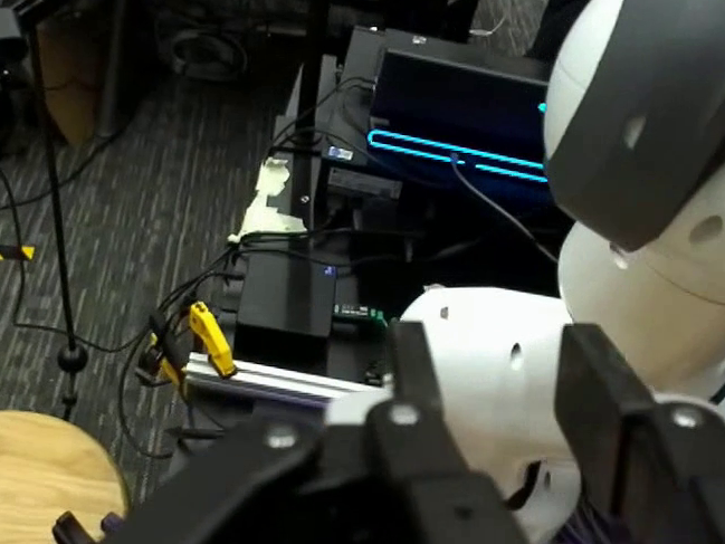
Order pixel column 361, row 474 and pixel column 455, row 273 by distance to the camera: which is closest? pixel column 361, row 474
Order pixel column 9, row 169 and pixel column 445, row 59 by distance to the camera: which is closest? pixel column 445, row 59
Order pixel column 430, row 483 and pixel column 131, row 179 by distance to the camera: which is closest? pixel column 430, row 483
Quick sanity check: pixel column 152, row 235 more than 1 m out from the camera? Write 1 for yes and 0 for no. 1
